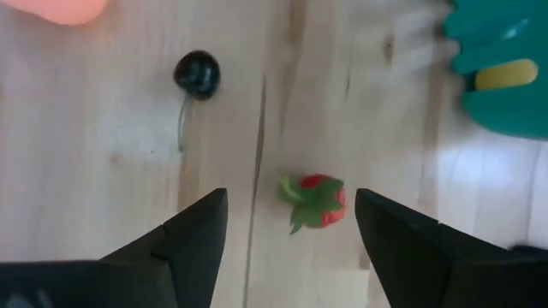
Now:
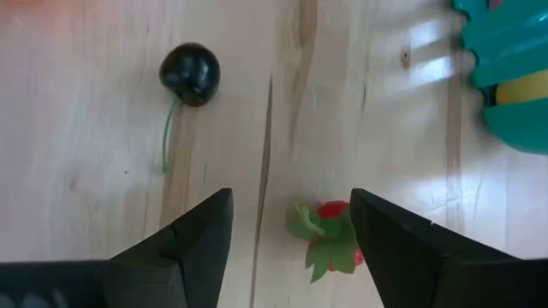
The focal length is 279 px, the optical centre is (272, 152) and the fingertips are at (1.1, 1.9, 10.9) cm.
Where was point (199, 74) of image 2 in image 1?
[204, 77]
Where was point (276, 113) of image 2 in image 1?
[269, 103]
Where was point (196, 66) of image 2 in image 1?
[201, 70]
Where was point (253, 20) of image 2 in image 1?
[249, 23]
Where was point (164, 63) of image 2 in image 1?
[177, 69]
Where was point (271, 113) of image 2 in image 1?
[264, 104]
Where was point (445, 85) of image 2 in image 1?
[427, 72]
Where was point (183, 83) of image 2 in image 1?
[191, 85]
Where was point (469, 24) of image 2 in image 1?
[455, 12]
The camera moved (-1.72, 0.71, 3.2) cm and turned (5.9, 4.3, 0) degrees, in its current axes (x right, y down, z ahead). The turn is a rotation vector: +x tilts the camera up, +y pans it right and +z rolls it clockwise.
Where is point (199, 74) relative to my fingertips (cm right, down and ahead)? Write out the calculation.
Same point in image 1: (204, 77)
Lens distortion: small
Without the rotation = (204, 77) rotated by (-5.9, -4.3, 0) degrees = (183, 106)
Disparity in y = 106 - 74 = 32 px
Pixels from centre = 106 - 152 = -46 px
Depth = (focal length · move down - pixels from centre · move ahead) / disparity = (279 · 0.71 - (-46) · 3.2) / 32 = (198.09 - (-147.2)) / 32 = 345.29 / 32 = 10.8 cm
Right of the camera = (x - centre x) · depth / focal length = (199 - 272) · 10.8 / 279 = -2.8 cm
Down from the camera = (y - centre y) · depth / focal length = (74 - 152) · 10.8 / 279 = -3.0 cm
Offset = (right, down, depth) - fingertips = (-2.8, -3.0, 10.8) - (1.1, 1.9, 10.9) = (-3.9, -4.9, -0.1) cm
If I closed now, would that point be between the fingertips? no
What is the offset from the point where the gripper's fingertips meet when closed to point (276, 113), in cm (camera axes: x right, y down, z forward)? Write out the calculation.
Same point in image 1: (269, 103)
Lens distortion: small
Without the rotation = (269, 103) rotated by (-5.9, -4.3, 0) degrees = (248, 132)
Disparity in x = 248 - 276 = -28 px
Pixels from centre = 248 - 272 = -24 px
Depth = (focal length · move right - pixels from centre · move ahead) / disparity = (279 · (-1.72) - (-24) · 3.2) / (-28) = (-479.88 - (-76.8)) / (-28) = -403.08 / (-28) = 14.4 cm
Right of the camera = (x - centre x) · depth / focal length = (276 - 272) · 14.4 / 279 = 0.2 cm
Down from the camera = (y - centre y) · depth / focal length = (113 - 152) · 14.4 / 279 = -2.0 cm
Offset = (right, down, depth) - fingertips = (0.2, -2.0, 14.4) - (1.1, 1.9, 10.9) = (-0.9, -3.9, 3.5) cm
If I closed now, would that point be between the fingertips? no
